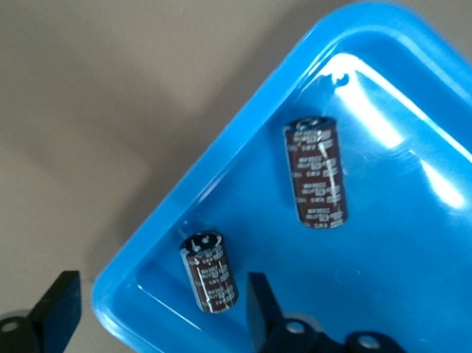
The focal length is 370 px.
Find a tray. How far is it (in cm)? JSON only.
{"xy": [398, 272], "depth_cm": 24.6}
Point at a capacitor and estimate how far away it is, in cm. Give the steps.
Location: (205, 257)
Endpoints: (197, 234), (222, 310)
Size in the image = √((222 - 197)² + (310 - 234)²) = 80 px
Actual size ≈ 5.2 cm
Distance from the camera = focal length · actual size / size in the image = 370 · 5.2 / 80 = 24.1 cm
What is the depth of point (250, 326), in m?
0.144
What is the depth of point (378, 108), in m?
0.212
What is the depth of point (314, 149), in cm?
19.4
